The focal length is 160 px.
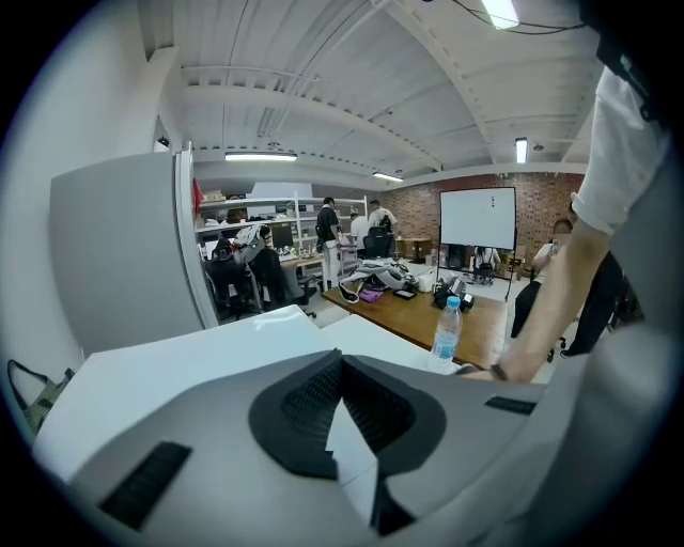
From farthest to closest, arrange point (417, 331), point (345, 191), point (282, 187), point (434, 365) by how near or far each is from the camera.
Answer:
point (345, 191)
point (282, 187)
point (417, 331)
point (434, 365)

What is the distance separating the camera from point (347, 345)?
568 mm

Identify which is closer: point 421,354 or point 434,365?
point 434,365

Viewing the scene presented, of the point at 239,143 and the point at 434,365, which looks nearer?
the point at 434,365

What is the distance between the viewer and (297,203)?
3.587 meters

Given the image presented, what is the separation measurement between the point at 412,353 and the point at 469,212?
125.69 inches

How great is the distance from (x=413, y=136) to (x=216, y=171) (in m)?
4.627

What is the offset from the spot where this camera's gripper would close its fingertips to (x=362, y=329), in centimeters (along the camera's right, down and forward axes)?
(8.2, 18.3, 54.1)

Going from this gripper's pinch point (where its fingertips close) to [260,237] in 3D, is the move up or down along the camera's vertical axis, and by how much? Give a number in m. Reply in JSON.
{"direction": "up", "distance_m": 0.398}

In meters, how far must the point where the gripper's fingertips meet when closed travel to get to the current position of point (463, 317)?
0.840

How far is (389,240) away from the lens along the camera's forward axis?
10.169 ft

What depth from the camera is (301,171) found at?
408.4 cm

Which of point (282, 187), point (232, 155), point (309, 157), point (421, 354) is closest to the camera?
point (421, 354)

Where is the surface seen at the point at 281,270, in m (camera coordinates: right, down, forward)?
(-0.625, -0.025, 1.635)

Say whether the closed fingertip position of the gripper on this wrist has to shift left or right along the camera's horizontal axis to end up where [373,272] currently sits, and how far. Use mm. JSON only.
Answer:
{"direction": "right", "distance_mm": 194}

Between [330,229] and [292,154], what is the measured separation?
1725 millimetres

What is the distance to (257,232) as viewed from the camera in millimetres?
1402

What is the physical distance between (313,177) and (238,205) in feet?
7.720

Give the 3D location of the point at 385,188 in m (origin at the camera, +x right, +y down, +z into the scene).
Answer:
(1.848, -3.561, 6.196)

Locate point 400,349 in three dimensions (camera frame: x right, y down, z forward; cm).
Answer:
(20.7, 27.0, 51.7)

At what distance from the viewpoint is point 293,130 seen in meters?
2.503

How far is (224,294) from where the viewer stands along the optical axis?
2.069 metres

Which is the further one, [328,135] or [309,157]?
[309,157]

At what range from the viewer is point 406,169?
498.7 cm

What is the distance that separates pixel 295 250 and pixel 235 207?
5.749 feet

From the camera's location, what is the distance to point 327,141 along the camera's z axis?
3.089 m

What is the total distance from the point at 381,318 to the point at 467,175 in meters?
6.072
